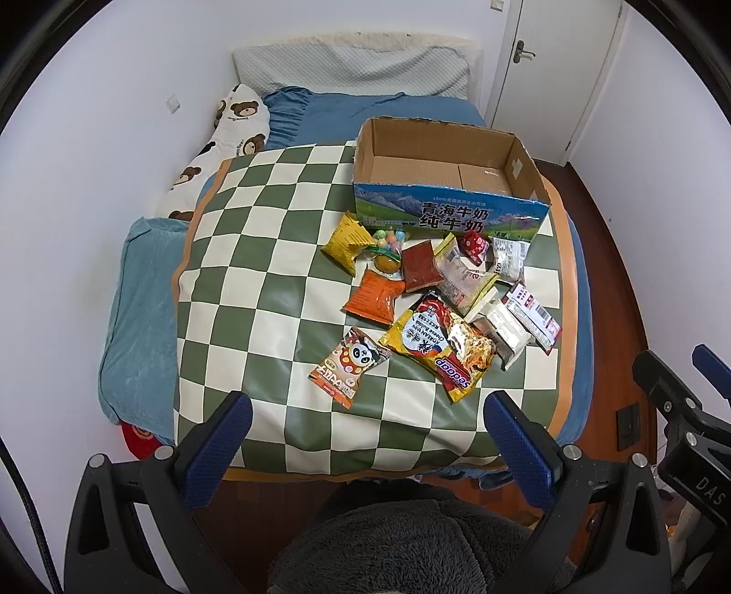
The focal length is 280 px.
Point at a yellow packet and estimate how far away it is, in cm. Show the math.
Location: (348, 238)
Endpoints: (338, 262), (361, 226)
Apparent size = sqrt((361 - 338)^2 + (262 - 226)^2) = 43 px
True size: about 7.5 cm
Distance = focal length * true size / apparent size = 280 * 7.5 / 43 = 48.8 cm
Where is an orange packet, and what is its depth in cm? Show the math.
Location: (377, 294)
Endpoints: (366, 318), (382, 276)
Apparent size = sqrt((382 - 366)^2 + (318 - 276)^2) = 45 px
True size: about 7.6 cm
Distance = focal length * true size / apparent size = 280 * 7.6 / 45 = 47.3 cm
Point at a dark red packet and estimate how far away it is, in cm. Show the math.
Location: (420, 271)
Endpoints: (402, 272), (434, 261)
Apparent size = sqrt((434 - 402)^2 + (272 - 261)^2) = 34 px
True size: about 5.8 cm
Distance = focal length * true size / apparent size = 280 * 5.8 / 34 = 47.8 cm
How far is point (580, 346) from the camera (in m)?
0.452
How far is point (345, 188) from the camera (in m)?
0.561
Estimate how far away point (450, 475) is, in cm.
69.9
